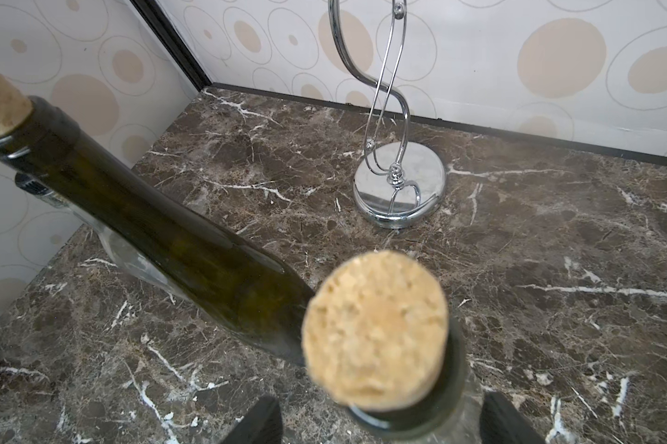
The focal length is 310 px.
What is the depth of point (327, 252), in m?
0.454
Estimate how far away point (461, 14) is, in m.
0.422
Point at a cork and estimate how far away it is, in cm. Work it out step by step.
Position in the image: (374, 324)
Edges: (302, 330), (448, 330)
Apparent size = 448 - 302 = 146 px
Real size ~ 2.3 cm
Depth = focal length * real size / apparent size = 310 * 2.3 / 146 = 4.9 cm
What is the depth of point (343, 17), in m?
0.498
